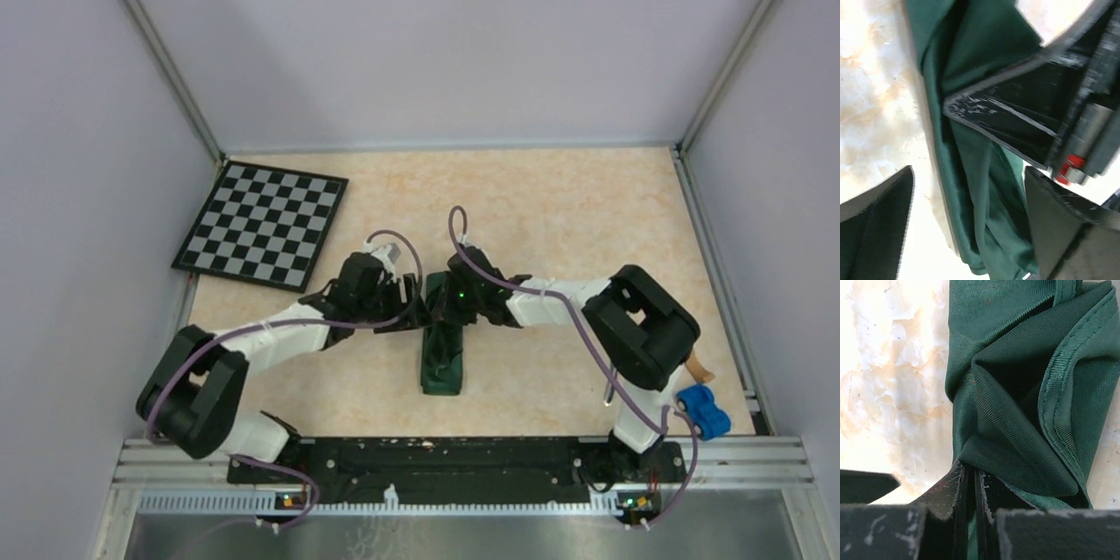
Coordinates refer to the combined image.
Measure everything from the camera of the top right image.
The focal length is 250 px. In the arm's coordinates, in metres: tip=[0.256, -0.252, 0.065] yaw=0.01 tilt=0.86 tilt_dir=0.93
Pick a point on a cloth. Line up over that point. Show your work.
Cloth: at (974, 175)
Going straight down, the gripper lands at: (929, 153)
Gap right in the picture ≈ 0.028 m
Gap up in the picture ≈ -0.017 m
Picture right, in the arm's axes = (cos(yaw), sin(yaw)) = (cos(0.01), sin(0.01)) = (1.000, 0.010)
Picture up, in the arm's axes = (-sin(yaw), cos(yaw)) = (-0.010, 1.000)
Move = gap right × picture right + gap up × picture up = 0.028 × (1.000, 0.010) + (-0.017) × (-0.010, 1.000) = (0.028, -0.017) m
Goal = tip + move = (0.256, -0.252) + (0.028, -0.017) = (0.284, -0.269) m
Distance to move = √(0.028² + (-0.017)²) = 0.033 m
Lined up before moving (within 0.02 m)? 0.033 ≥ 0.02, so no
